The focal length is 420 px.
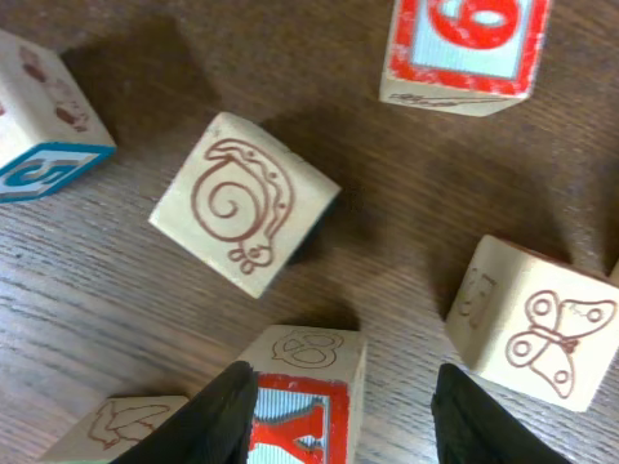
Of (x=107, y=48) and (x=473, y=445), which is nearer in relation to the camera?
(x=473, y=445)

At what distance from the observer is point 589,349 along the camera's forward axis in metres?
0.088

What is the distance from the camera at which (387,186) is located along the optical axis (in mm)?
118

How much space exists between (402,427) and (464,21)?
11.4 centimetres

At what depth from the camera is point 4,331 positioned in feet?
0.454

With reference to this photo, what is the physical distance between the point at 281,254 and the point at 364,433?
0.074m

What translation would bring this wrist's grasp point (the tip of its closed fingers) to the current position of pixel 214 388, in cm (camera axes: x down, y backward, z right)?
(-0.5, 1.5, -2.5)

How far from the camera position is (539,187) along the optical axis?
0.372 ft

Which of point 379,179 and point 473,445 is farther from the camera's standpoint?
point 379,179

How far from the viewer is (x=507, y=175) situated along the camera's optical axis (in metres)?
0.114

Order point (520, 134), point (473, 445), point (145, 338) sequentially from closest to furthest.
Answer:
point (473, 445)
point (520, 134)
point (145, 338)

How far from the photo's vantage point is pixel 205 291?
129 mm

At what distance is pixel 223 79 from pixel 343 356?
8.3 cm

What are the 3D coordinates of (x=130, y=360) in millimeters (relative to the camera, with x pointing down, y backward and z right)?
(40, -135, -56)

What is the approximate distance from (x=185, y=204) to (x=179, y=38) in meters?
0.055

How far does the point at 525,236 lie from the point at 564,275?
32 millimetres

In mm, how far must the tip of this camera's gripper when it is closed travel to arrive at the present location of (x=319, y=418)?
10

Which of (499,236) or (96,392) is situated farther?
(96,392)

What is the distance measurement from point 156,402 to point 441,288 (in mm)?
94

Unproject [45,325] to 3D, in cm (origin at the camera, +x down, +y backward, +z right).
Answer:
(2.9, -13.7, -8.2)

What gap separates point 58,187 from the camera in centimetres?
12.8

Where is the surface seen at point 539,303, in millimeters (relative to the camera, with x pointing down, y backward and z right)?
(16, -88, 51)

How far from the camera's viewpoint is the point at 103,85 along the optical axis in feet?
0.403

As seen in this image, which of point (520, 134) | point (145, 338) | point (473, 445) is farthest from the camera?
point (145, 338)

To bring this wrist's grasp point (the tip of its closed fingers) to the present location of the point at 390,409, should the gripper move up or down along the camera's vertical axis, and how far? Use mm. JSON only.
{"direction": "down", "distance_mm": 21}

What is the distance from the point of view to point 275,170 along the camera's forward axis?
90 mm

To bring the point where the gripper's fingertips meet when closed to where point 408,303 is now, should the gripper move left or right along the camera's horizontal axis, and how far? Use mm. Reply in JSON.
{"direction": "right", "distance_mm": 22}
